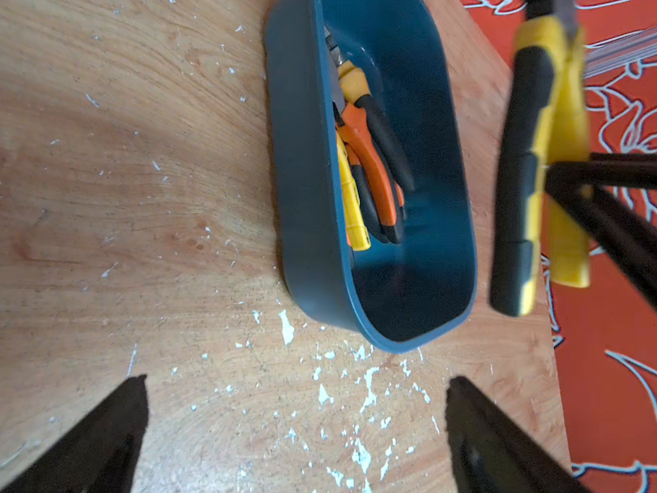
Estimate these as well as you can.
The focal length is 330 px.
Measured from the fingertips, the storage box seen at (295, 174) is 12.6 cm away.
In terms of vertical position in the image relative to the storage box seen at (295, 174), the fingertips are further down.
